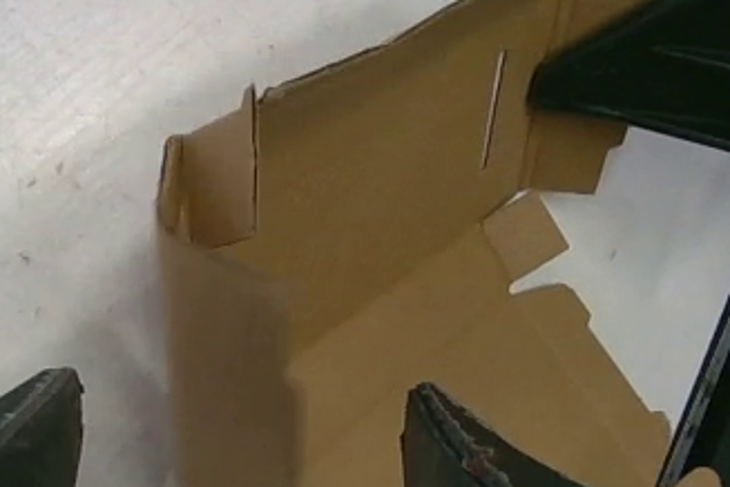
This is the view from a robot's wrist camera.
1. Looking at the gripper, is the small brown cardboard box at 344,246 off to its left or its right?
right
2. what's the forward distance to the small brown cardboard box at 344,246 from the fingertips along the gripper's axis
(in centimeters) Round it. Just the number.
7
